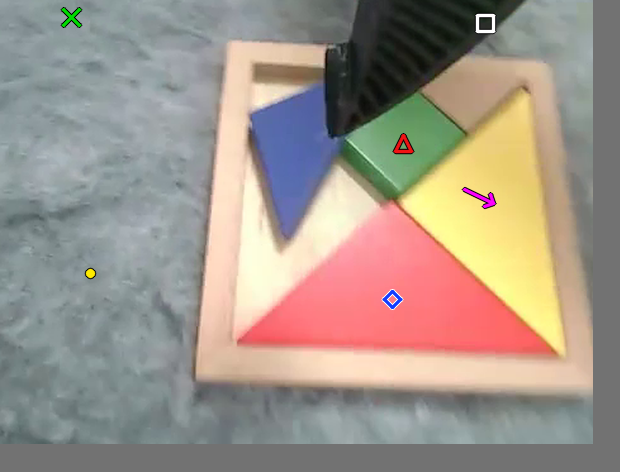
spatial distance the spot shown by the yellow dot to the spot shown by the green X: 10.3 cm.
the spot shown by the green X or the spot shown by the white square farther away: The spot shown by the green X.
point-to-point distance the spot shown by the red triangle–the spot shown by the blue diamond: 5.4 cm.
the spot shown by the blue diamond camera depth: 17.7 cm.
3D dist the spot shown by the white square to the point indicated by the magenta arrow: 10.9 cm.
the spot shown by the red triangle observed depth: 19.6 cm.
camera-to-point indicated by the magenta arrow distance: 19.2 cm.
